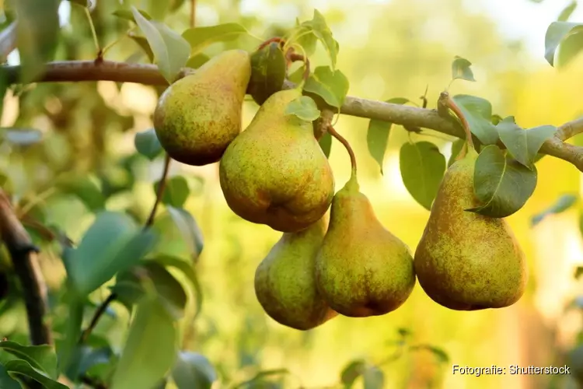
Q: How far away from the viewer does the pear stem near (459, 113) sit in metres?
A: Somewhere near 0.610 m.
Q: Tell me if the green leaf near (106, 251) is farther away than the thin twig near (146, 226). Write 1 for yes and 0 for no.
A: 0
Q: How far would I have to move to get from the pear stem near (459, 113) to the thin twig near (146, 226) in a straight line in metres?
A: I'd say 0.267 m.
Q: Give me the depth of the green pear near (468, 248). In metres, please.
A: 0.583 m or so.
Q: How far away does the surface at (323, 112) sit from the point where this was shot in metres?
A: The depth is 0.627 m.
